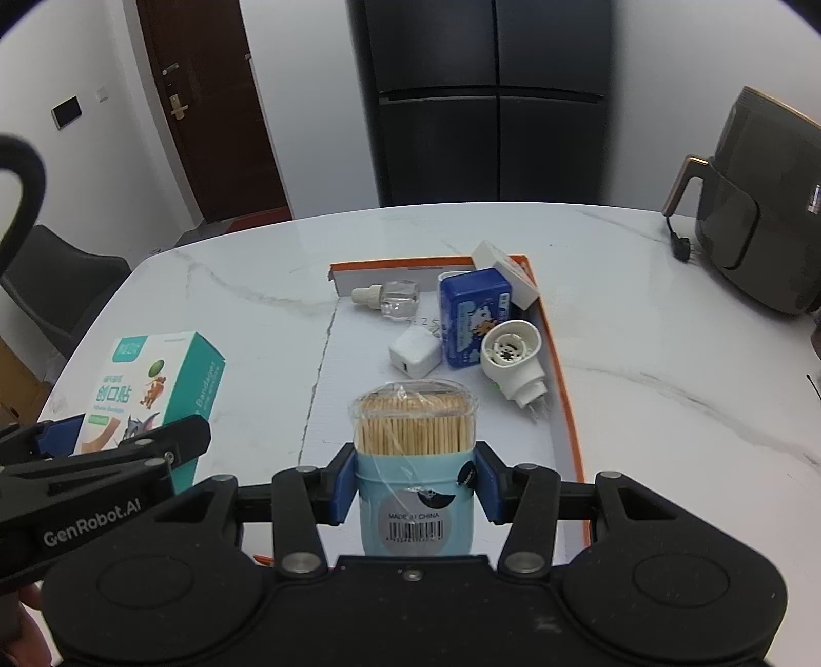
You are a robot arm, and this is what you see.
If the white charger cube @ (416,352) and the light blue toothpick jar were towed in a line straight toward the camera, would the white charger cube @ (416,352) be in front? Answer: No
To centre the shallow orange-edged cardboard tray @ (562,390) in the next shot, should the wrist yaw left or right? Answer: Right
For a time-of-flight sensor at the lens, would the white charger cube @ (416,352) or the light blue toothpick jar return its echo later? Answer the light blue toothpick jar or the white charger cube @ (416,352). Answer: The white charger cube
